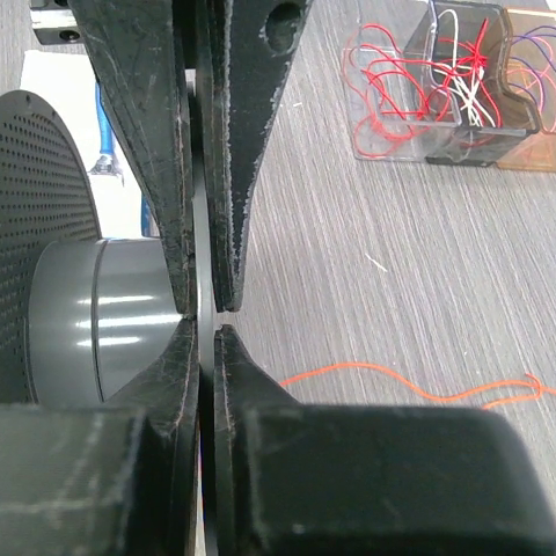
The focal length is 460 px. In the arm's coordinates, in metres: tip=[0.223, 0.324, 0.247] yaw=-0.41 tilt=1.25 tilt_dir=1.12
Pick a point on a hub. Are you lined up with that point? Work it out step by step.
Hub: at (94, 336)
Spot straight below the gripper: (173, 405)
Gap right in the picture ≈ -0.039 m
Gap up in the picture ≈ 0.002 m
Picture right, in the arm's axes = (cos(yaw), sin(yaw)) = (cos(-0.41), sin(-0.41)) = (0.917, -0.399)
Picture up, in the arm's axes = (-sin(yaw), cos(yaw)) = (0.399, 0.917)
Move = gap right × picture right + gap up × picture up = -0.039 × (0.917, -0.399) + 0.002 × (0.399, 0.917) = (-0.035, 0.017) m
New position = tip + move = (0.223, 0.324) + (-0.035, 0.017) = (0.188, 0.341) m
Distance to move = √((-0.035)² + 0.017²) = 0.039 m
Lined up (within 0.02 m)? 0.039 ≥ 0.02, so no
